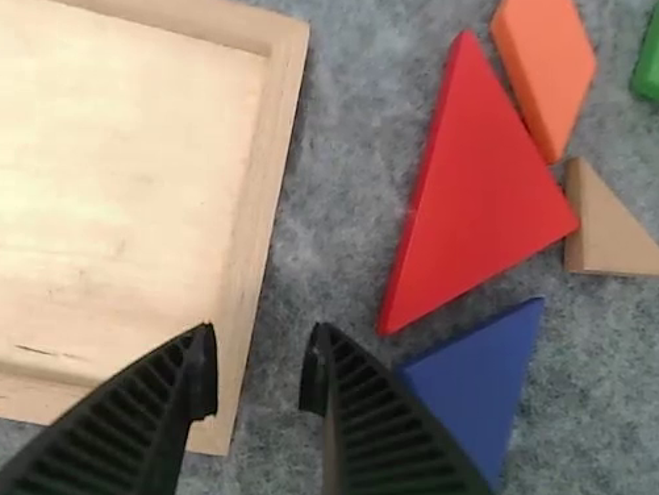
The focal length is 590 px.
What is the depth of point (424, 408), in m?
0.100
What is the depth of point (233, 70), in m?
0.176
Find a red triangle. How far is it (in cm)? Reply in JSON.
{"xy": [476, 195], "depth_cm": 17.3}
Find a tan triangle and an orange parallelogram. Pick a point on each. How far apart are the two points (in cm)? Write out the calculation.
Tan triangle: at (604, 237), depth ≈ 17.7 cm
Orange parallelogram: at (545, 46), depth ≈ 18.6 cm
Difference across the image ≈ 6.1 cm
Depth difference = 18.6 − 17.7 = 0.9 cm
Total distance = √(difference across the image² + depth difference²) = √(6.1² + 0.9²) = 6.2 cm
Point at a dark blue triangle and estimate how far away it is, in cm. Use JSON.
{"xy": [476, 374], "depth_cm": 16.5}
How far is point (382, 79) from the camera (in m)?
0.183
